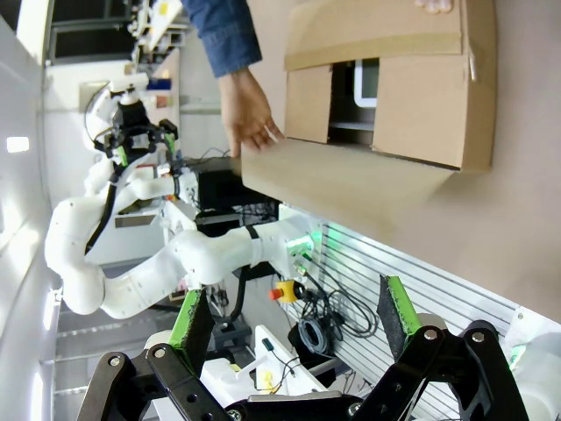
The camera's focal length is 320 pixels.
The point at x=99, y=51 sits 7.4 ft from the camera.
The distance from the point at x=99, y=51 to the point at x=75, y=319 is 9.1 ft.
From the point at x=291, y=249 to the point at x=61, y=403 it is 9.1 ft.
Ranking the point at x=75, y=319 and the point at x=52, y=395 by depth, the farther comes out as the point at x=75, y=319.
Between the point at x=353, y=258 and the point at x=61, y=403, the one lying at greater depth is the point at x=61, y=403.
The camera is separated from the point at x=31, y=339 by 5.7 ft.
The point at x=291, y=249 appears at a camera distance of 2.6 ft.
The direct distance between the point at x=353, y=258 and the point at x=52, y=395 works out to 9.0 ft.
